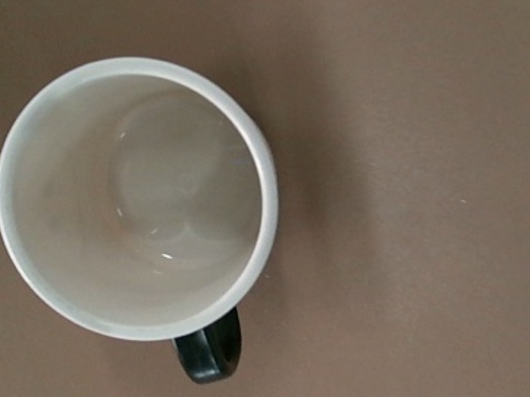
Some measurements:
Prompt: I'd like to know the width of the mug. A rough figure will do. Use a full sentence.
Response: In reality, the mug is 96 millimetres wide.

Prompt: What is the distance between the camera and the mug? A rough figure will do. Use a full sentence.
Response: From the viewpoint of this photo, the mug is 274 millimetres away.

